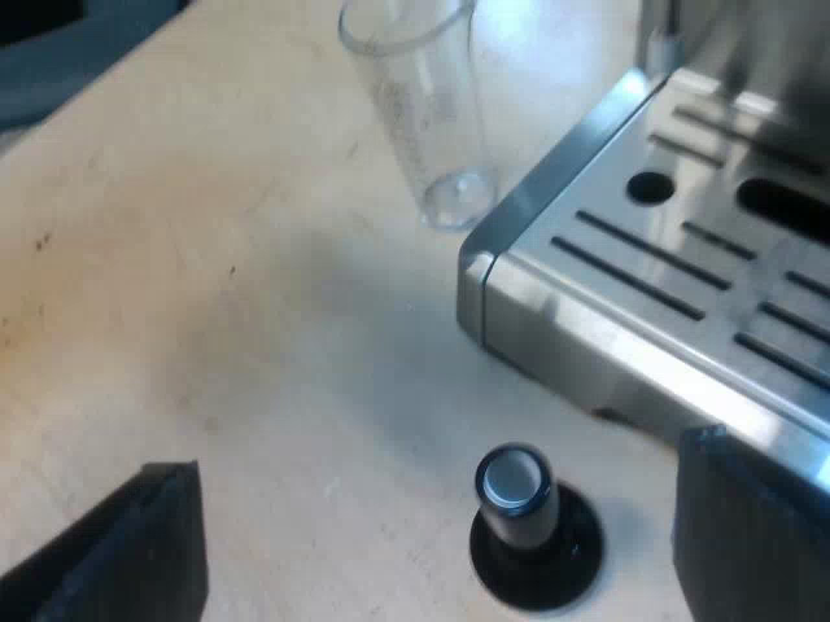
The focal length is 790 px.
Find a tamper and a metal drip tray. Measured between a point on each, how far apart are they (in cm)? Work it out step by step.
Tamper: at (525, 518), depth ≈ 24.7 cm
Metal drip tray: at (726, 259), depth ≈ 28.9 cm
Gap in the image plane ≈ 11.5 cm
Depth gap = 28.9 − 24.7 = 4.2 cm
Total distance = √(gap in the image plane² + depth gap²) = √(11.5² + 4.2²) = 12.2 cm
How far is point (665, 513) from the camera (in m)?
0.300
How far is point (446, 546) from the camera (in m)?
0.314
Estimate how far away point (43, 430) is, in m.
0.396
